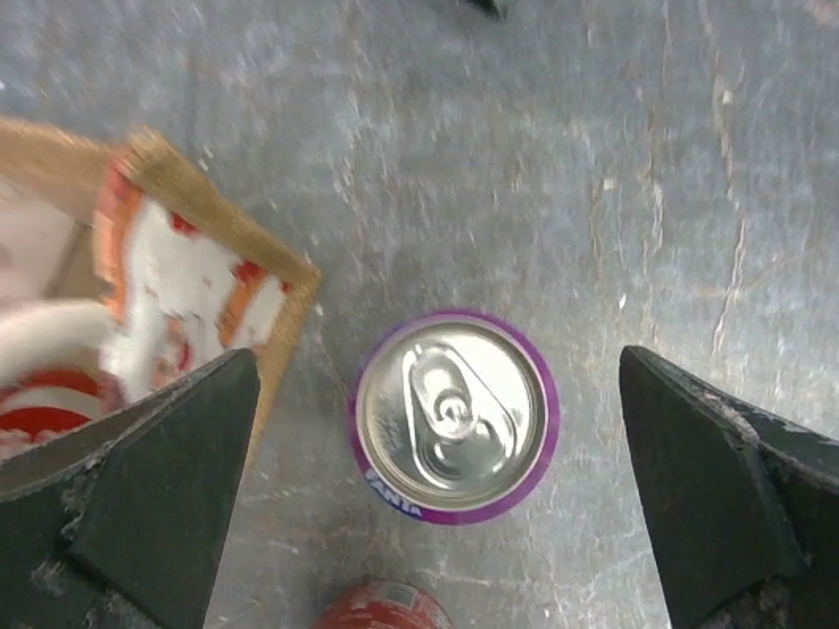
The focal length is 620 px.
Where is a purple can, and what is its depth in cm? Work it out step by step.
Position in the image: (455, 399)
Endpoints: (453, 310), (453, 523)
Size in the image = 523 − 310 = 213 px
Physical size ≈ 6.0 cm
Depth = focal length × physical size ÷ size in the image = 620 × 6.0 ÷ 213 = 17.5 cm
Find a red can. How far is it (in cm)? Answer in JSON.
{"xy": [383, 621], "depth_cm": 20.6}
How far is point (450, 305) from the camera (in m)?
0.299
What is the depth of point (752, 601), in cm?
8.4
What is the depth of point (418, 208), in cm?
31.1
